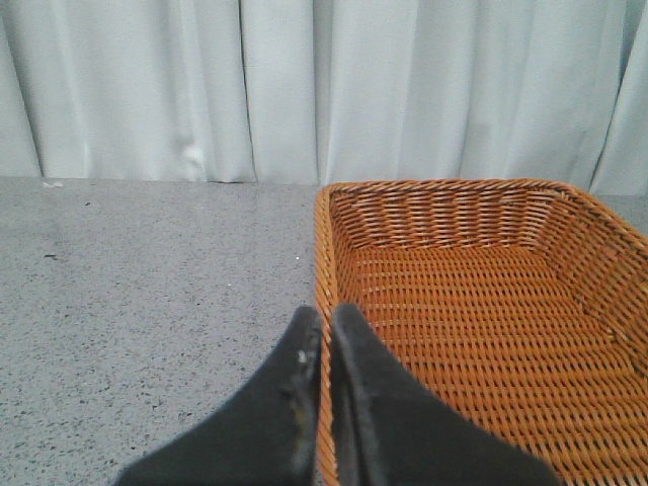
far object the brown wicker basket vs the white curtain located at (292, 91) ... white curtain
